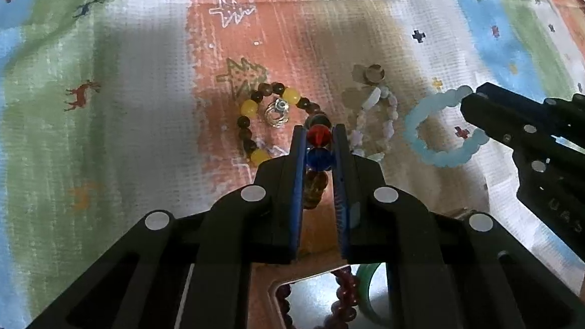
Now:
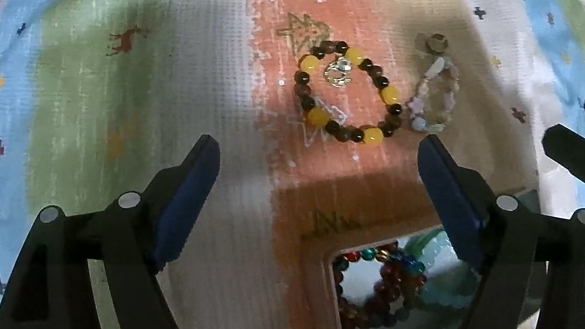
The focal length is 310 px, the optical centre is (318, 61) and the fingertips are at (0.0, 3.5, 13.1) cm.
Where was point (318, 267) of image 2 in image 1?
[266, 298]
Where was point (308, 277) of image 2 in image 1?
[266, 305]
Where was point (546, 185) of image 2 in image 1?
[496, 198]
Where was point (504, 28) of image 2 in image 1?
[444, 49]
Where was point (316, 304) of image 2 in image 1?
out of view
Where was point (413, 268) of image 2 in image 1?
[362, 290]
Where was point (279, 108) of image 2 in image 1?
[224, 152]
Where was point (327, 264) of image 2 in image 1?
[272, 296]
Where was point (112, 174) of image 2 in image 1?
[82, 224]
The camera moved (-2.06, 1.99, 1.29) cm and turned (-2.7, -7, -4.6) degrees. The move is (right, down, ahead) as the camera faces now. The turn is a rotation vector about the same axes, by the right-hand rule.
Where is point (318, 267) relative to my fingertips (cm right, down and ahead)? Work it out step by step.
Same point in image 1: (266, 298)
Lens distortion: too large to triangulate
Estimated depth ≈ 12.3 cm
Right of the camera ≈ 0.0 cm
Down from the camera ≈ 9.8 cm
From the fingertips = (right, down, depth) − fingertips = (0.0, 9.8, 12.3) − (0.0, 3.5, 13.1) = (0.0, 6.3, -0.8) cm
Would the fingertips close on that exact spot? no
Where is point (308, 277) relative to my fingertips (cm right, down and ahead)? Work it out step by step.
Same point in image 1: (266, 305)
Lens distortion: too large to triangulate
Estimated depth ≈ 15.1 cm
Right of the camera ≈ -0.6 cm
Down from the camera ≈ 12.8 cm
From the fingertips = (right, down, depth) − fingertips = (-0.6, 12.8, 15.1) − (0.0, 3.5, 13.1) = (-0.6, 9.3, 2.0) cm
Would the fingertips close on that exact spot? no
